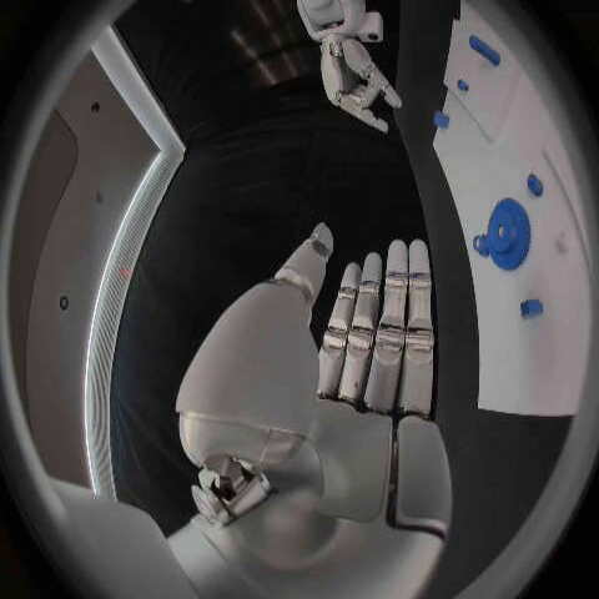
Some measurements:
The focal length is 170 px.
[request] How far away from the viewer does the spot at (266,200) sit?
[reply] I'd estimate 77.8 centimeters.
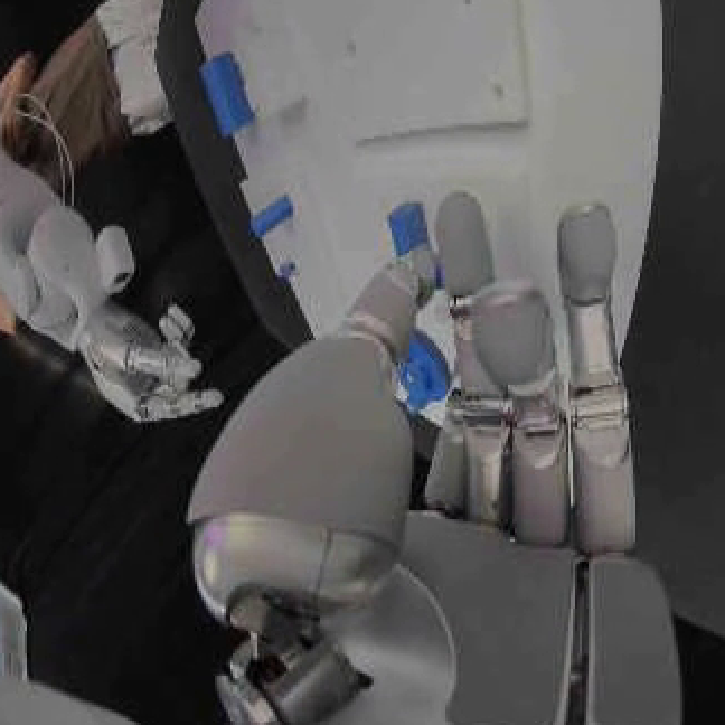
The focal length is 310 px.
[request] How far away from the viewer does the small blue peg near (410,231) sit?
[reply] I'd estimate 14.9 centimeters.
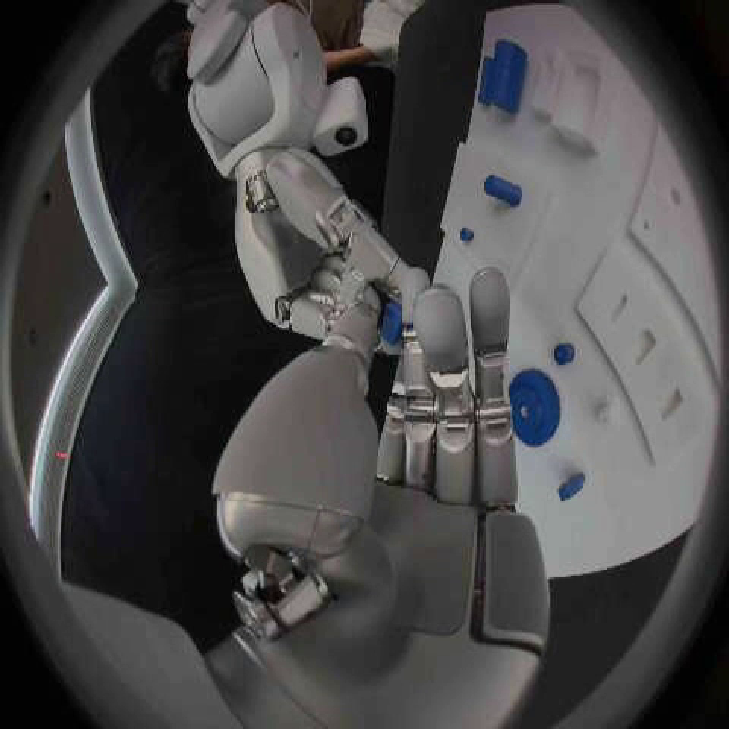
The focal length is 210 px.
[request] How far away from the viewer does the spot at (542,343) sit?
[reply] I'd estimate 15.3 centimeters.
